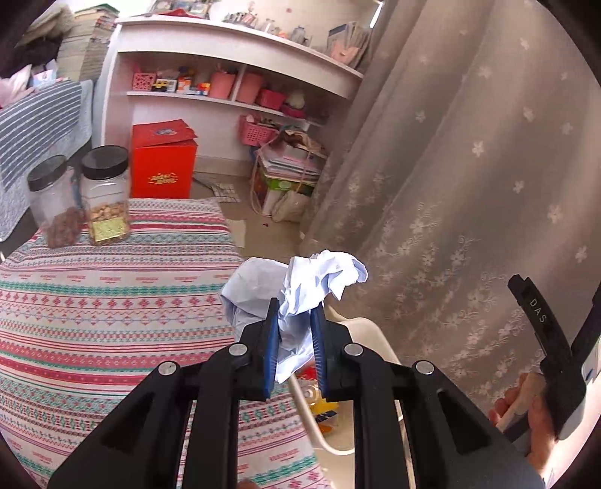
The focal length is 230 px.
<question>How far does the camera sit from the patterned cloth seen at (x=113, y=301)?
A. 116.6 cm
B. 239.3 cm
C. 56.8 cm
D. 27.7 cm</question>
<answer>D.</answer>
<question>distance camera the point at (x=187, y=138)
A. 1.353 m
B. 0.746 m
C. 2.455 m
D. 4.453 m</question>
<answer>B.</answer>
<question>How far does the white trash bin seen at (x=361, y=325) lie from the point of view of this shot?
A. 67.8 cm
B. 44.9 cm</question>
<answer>B.</answer>
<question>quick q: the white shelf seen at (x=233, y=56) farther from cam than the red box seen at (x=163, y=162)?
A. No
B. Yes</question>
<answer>A.</answer>
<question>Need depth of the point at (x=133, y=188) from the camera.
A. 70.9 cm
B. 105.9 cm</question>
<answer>A.</answer>
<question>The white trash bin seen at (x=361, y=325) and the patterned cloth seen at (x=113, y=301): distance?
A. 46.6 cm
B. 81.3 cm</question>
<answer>A.</answer>
